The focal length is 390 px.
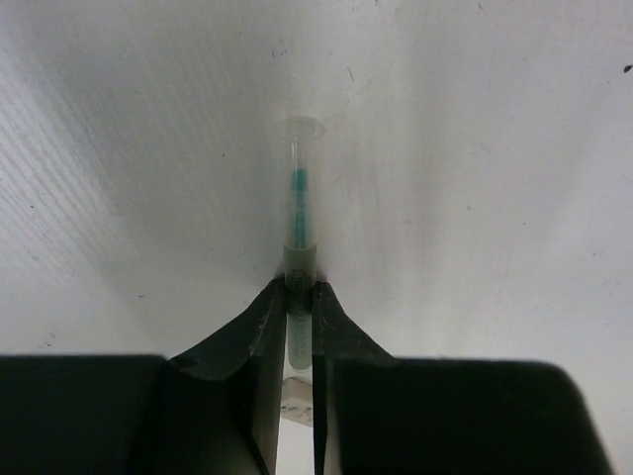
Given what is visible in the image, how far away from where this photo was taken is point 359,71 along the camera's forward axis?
0.308 feet

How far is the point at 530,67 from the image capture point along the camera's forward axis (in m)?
0.10

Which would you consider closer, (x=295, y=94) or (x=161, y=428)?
(x=161, y=428)

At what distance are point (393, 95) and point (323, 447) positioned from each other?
8.2 cm

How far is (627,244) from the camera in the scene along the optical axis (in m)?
0.15

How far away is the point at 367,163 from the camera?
0.11 m

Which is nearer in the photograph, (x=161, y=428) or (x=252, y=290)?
(x=161, y=428)

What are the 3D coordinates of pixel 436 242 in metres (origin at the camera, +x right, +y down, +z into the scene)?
(0.044, 0.000, 0.138)

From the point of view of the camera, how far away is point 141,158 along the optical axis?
104mm

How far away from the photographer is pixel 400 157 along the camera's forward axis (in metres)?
0.11

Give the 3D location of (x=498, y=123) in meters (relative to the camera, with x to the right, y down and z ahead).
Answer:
(0.052, -0.034, 0.107)

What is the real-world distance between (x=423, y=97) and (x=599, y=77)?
0.155 feet

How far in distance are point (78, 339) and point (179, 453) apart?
0.14 m

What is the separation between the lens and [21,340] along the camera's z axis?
0.507 feet

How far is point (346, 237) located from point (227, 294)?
5.0 centimetres

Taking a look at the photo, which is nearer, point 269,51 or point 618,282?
point 269,51

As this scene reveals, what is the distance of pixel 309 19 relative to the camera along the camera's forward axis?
0.09 metres
